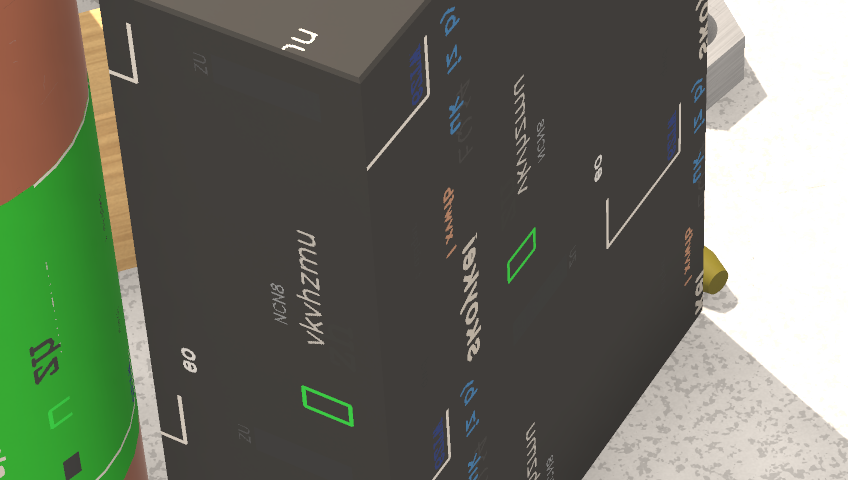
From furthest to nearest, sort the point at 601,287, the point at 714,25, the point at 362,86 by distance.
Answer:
the point at 714,25 > the point at 601,287 > the point at 362,86

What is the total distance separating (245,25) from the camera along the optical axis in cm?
74.1

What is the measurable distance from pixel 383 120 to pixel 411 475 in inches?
4.47

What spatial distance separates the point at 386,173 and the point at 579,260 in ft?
0.43

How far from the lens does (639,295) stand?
923 millimetres

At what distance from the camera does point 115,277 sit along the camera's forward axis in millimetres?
858

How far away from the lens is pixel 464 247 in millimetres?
807

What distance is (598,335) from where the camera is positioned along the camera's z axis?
0.91 m

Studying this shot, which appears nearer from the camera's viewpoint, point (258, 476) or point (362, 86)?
point (362, 86)

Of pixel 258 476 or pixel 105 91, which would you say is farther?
pixel 105 91

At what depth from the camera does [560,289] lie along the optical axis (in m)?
0.87

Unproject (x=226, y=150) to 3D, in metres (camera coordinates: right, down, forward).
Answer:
(-0.042, -0.019, 0.767)

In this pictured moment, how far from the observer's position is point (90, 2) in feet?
3.52

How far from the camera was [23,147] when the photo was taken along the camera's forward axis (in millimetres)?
788

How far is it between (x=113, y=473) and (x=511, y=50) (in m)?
0.16

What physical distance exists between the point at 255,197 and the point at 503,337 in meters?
0.10

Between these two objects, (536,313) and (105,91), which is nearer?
(536,313)

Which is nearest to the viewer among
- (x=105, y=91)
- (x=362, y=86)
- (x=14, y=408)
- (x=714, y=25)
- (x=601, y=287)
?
(x=362, y=86)

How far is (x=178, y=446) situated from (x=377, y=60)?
0.511 feet

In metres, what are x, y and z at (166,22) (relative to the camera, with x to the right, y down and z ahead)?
(-0.054, -0.045, 0.749)

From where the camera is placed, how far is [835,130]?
3.349ft

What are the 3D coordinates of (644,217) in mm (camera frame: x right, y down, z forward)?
(56, -6, 906)

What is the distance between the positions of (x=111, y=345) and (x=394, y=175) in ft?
0.42
